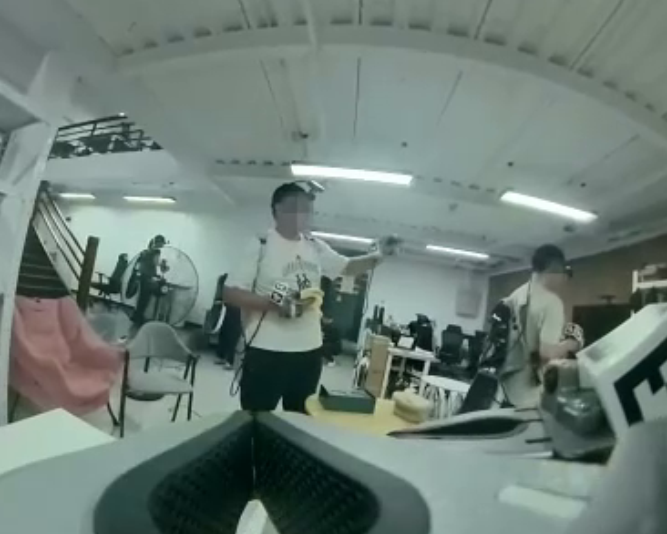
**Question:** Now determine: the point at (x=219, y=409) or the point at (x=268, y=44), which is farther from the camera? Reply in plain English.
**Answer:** That would be the point at (x=219, y=409).

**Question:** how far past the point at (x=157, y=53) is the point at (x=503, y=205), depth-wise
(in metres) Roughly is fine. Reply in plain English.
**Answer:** About 2.2 m further away.

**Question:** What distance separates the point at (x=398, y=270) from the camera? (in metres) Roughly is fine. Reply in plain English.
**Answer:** Estimated at 5.5 m.

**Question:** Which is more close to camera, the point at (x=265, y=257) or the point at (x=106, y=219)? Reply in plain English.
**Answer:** Closer: the point at (x=265, y=257)

